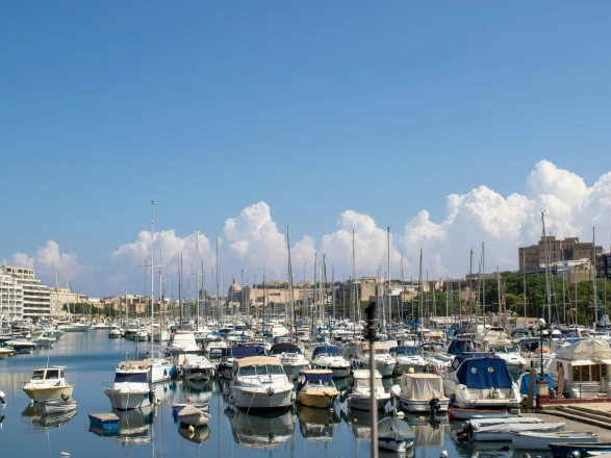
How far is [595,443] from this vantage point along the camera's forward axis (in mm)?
30557

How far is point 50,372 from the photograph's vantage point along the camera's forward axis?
171ft

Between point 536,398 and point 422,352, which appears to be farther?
point 422,352

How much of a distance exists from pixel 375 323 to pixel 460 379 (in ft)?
98.6

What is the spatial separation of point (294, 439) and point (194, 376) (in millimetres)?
26415

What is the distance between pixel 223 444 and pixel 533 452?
567 inches

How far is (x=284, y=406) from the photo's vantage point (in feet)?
152

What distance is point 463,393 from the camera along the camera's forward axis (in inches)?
1663

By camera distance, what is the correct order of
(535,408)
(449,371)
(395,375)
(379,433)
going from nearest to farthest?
(379,433)
(535,408)
(449,371)
(395,375)

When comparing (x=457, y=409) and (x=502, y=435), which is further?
(x=457, y=409)

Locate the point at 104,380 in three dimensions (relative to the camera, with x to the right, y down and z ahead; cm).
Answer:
(-1787, 1349, 6902)

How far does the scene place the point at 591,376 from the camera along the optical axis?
144 ft

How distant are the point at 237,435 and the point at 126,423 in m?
7.52

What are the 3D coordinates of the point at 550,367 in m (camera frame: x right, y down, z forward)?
(15.93, 9.06, 50.76)

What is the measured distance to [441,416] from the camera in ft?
143

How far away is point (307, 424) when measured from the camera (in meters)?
43.3

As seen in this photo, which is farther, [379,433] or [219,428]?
[219,428]

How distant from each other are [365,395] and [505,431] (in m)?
12.8

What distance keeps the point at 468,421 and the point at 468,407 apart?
461cm

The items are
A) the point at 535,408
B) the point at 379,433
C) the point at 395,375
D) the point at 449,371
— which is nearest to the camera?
the point at 379,433

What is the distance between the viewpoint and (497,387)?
139ft

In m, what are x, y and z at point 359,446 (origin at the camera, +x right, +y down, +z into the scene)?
(2.60, 10.42, 37.24)

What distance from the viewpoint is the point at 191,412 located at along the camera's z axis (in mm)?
41685
